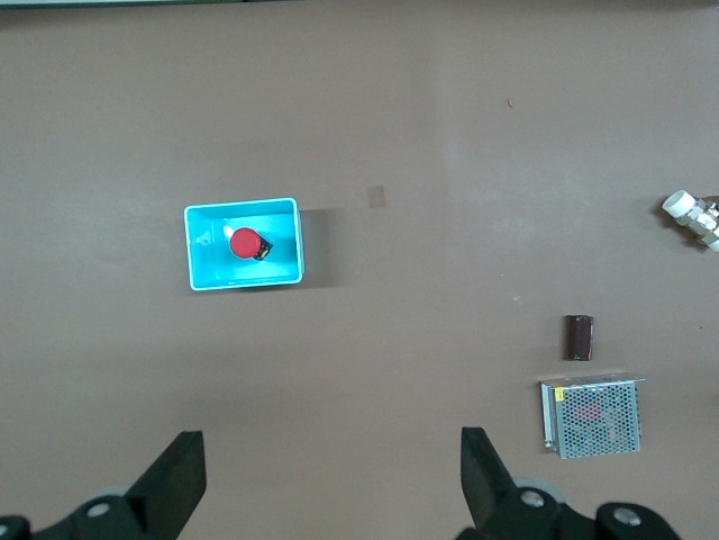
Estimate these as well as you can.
1. How far must you still advance to be level with the red cap?
386 mm or so.
2. Give me the in-plane correction for aiming the gripper at the red cap.
Needs 137 mm to the left and 69 mm up to point at the red cap.
